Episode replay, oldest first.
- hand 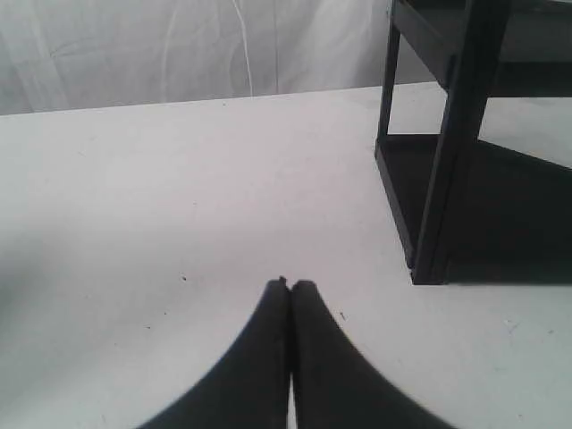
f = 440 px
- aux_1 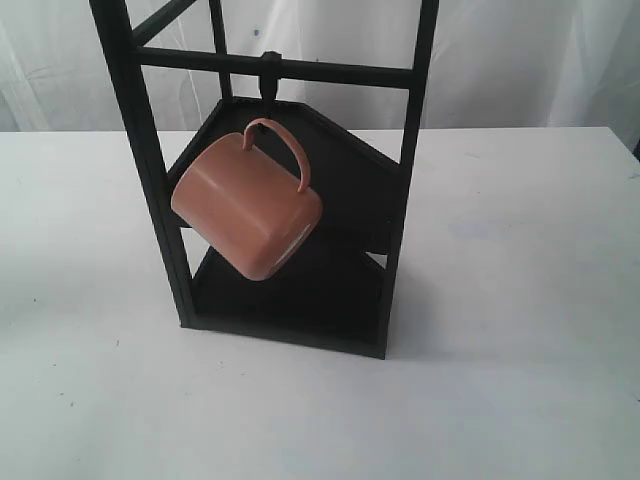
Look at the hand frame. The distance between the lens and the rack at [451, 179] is 11.8 inches.
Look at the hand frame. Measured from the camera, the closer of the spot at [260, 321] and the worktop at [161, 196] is the spot at [260, 321].
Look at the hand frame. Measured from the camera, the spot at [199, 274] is 14.5 inches away.
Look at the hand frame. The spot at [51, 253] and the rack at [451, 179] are 13.5 inches apart.
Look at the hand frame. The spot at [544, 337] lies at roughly 12.1 inches from the camera.
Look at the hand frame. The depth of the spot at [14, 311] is 13.3 inches.
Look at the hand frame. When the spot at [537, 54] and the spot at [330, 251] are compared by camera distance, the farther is the spot at [330, 251].
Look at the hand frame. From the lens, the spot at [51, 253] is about 15.7 inches away.
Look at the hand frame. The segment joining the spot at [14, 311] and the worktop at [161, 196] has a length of 7.2 inches.
